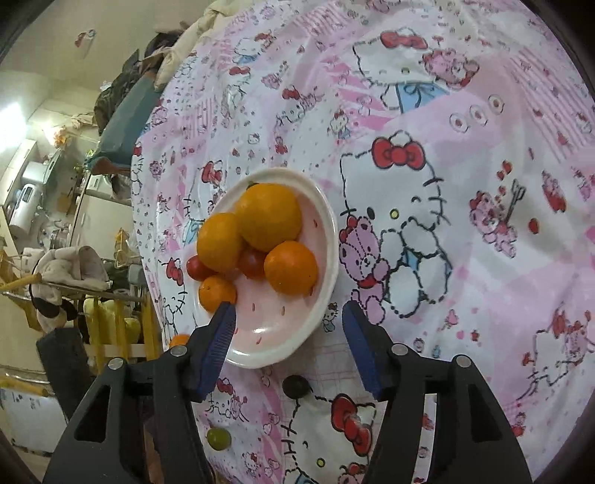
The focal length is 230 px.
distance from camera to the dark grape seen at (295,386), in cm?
16.8 cm

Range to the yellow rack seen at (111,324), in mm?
1317 mm

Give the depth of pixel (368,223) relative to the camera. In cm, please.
16.4 cm

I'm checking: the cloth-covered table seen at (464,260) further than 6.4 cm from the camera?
yes

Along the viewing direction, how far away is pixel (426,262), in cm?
13.3 cm

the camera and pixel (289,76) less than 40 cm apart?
yes

